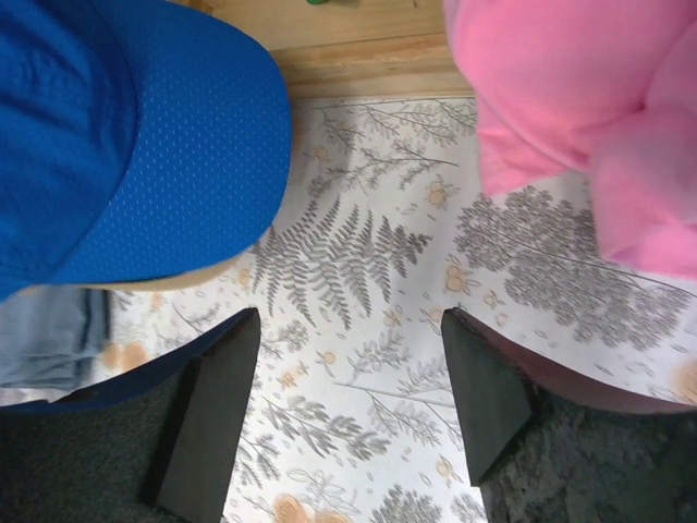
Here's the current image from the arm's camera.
[request] Camera distance of pixel x=504, y=206 in cm? No need to be exact. Tell me briefly.
[reply] About 27 centimeters from the camera.
[request] Next, the distance between the blue brim located at x=143, y=143 and pixel x=351, y=457. (in cm) No need to be exact. Tell me briefly.
[reply] 24 centimeters
[request] Pixel x=351, y=457 or the blue brim located at x=143, y=143, which one's closer? Tell me briefly.
[reply] The blue brim located at x=143, y=143 is nearer the lens.
